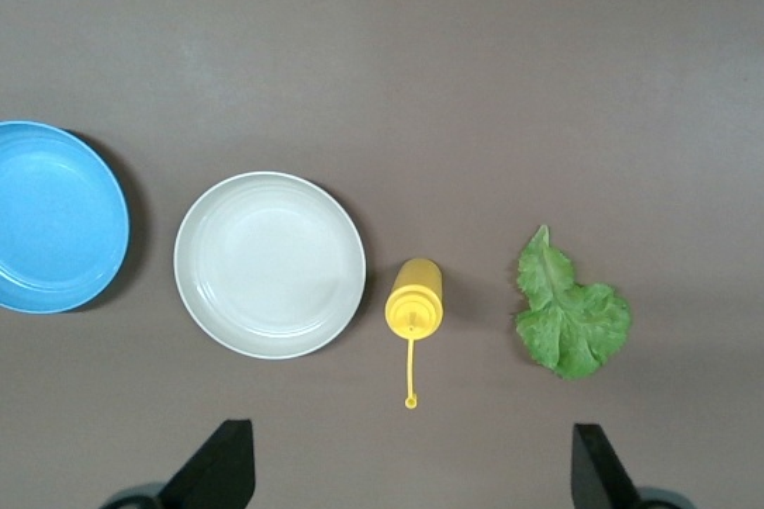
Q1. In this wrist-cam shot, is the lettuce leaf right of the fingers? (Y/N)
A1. Y

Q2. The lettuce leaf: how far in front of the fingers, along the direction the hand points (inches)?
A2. 16.3 inches

